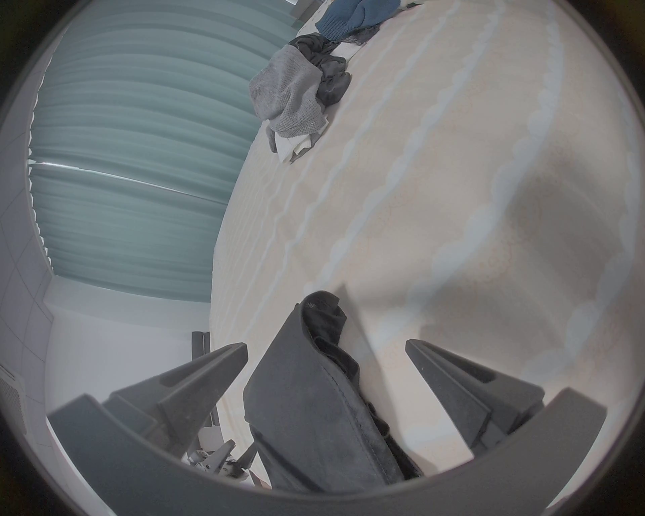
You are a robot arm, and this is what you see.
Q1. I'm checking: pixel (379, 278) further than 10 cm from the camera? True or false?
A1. True.

